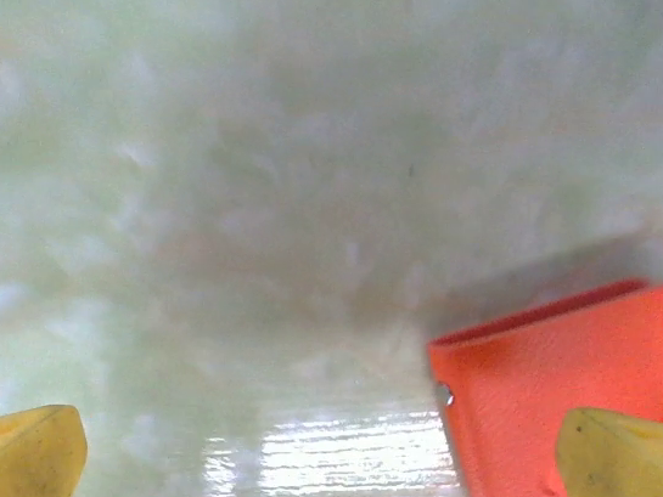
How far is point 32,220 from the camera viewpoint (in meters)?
0.134

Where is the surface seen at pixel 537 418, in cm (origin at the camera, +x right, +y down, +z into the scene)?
(5.9, 4.9, 13.7)

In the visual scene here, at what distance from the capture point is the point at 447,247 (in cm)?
14.1

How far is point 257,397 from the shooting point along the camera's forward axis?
142 mm

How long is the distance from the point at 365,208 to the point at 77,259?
0.085 m

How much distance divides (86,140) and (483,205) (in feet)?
0.380

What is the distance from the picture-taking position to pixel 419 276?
141 mm

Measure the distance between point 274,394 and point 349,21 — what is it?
0.110m

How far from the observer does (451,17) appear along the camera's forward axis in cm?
13.6

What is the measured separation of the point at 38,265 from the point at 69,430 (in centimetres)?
6.6

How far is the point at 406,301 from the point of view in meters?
0.142

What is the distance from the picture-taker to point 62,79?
0.132 metres

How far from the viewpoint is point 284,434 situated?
14.3 centimetres

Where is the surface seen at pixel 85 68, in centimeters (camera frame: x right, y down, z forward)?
(-6.9, -5.1, 13.2)

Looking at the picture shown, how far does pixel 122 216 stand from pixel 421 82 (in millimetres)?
94

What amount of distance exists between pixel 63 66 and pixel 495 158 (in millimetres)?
126

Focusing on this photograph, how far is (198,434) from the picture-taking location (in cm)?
14.2

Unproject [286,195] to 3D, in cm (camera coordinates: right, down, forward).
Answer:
(-1.3, -1.5, 13.8)
